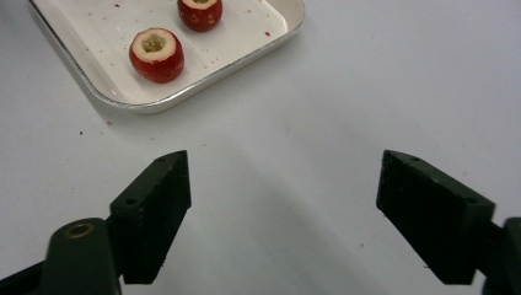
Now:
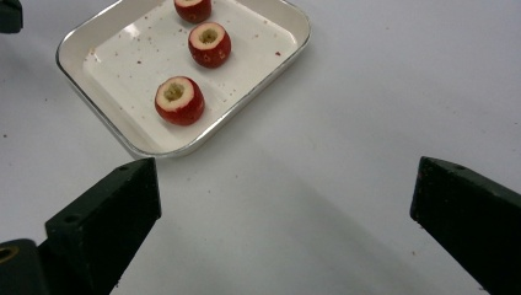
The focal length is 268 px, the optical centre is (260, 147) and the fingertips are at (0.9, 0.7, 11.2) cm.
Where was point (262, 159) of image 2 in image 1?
[233, 133]
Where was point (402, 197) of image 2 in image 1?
[361, 193]
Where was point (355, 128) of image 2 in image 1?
[328, 121]
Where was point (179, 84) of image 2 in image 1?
[160, 37]
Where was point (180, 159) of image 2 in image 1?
[146, 116]
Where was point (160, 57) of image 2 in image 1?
[142, 6]
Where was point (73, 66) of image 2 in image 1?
out of view
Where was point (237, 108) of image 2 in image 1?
[218, 76]
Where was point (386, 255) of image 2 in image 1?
[337, 244]
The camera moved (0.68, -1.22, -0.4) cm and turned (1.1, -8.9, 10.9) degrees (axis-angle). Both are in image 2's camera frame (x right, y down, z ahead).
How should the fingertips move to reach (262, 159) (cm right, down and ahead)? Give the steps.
In image 1: (233, 133)
Lens distortion: small
Without the rotation = (233, 133) rotated by (-1.1, 8.9, -10.9) degrees = (273, 140)
Parallax in y = 140 - 159 = -19 px
Pixels from centre = 140 - 147 = -7 px
Depth = (focal length × move down - pixels from centre × move ahead) / parallax = (268 × (-1.22) - (-7) × (-0.4)) / (-19) = (-326.96 - 2.8) / (-19) = -329.76 / (-19) = 17.4 cm
Right of the camera = (x - centre x) × depth / focal length = (262 - 260) × 17.4 / 268 = 0.1 cm
Down from the camera = (y - centre y) × depth / focal length = (159 - 147) × 17.4 / 268 = 0.8 cm
Offset = (right, down, depth) - fingertips = (0.1, 0.8, 17.4) - (0.9, 0.7, 11.2) = (-0.8, 0.1, 6.2) cm
Between the fingers? no
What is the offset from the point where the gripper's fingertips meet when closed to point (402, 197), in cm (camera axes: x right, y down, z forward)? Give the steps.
In image 1: (361, 193)
Lens distortion: small
Without the rotation = (361, 193) rotated by (-1.1, 8.9, -10.9) degrees = (420, 176)
Parallax in y = 176 - 197 = -21 px
Pixels from centre = 176 - 147 = 29 px
Depth = (focal length × move down - pixels from centre × move ahead) / parallax = (268 × (-1.22) - 29 × (-0.4)) / (-21) = (-326.96 - (-11.6)) / (-21) = -315.36 / (-21) = 15.0 cm
Right of the camera = (x - centre x) × depth / focal length = (402 - 260) × 15.0 / 268 = 7.9 cm
Down from the camera = (y - centre y) × depth / focal length = (197 - 147) × 15.0 / 268 = 2.8 cm
Offset = (right, down, depth) - fingertips = (7.9, 2.8, 15.0) - (0.9, 0.7, 11.2) = (7.0, 2.1, 3.8) cm
Between the fingers? no
